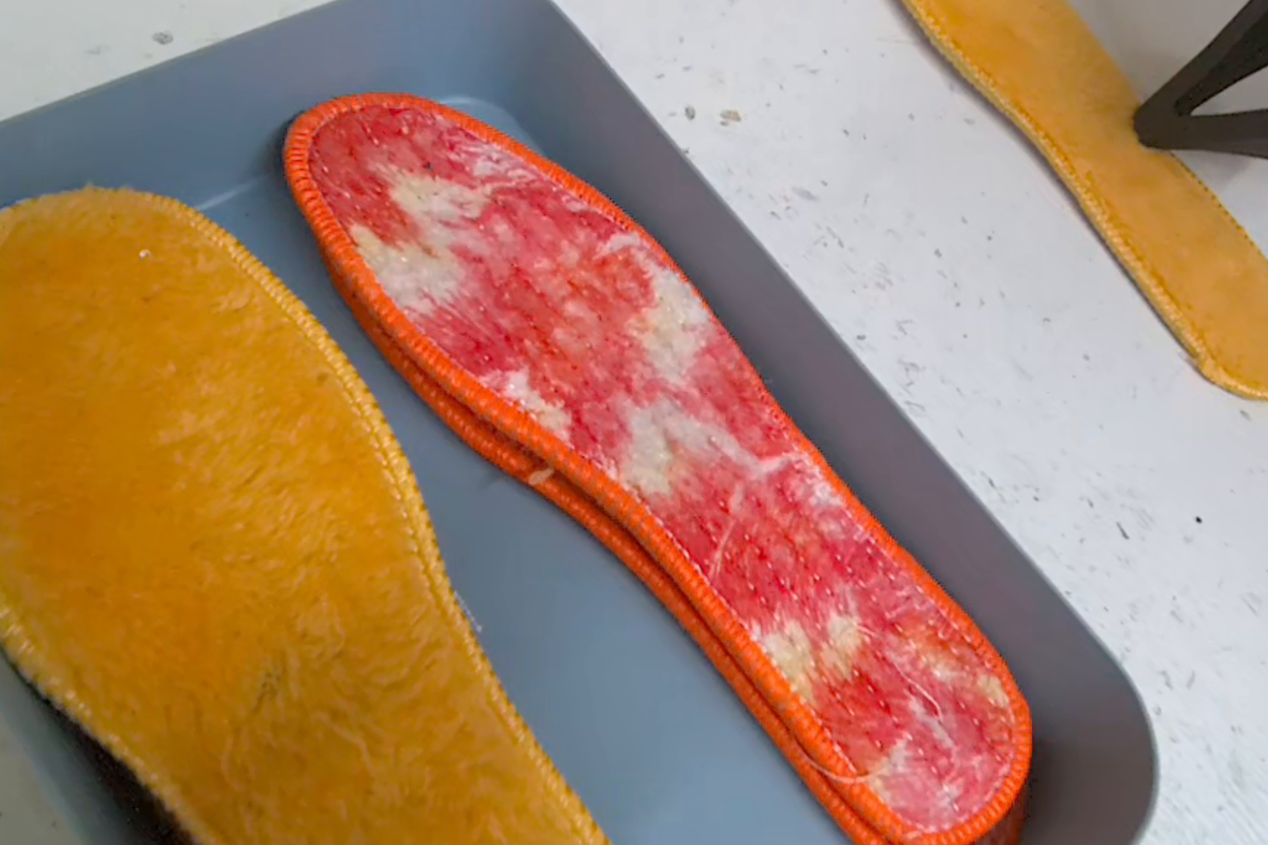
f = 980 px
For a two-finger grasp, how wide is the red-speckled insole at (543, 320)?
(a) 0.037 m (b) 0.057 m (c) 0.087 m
b
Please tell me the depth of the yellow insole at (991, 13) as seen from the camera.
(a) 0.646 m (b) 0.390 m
b
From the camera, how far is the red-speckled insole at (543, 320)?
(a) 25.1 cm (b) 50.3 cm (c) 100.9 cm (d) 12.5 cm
a
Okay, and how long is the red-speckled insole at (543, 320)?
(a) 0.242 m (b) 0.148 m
a
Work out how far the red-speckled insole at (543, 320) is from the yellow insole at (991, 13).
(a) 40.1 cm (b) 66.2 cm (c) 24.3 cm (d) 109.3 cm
c
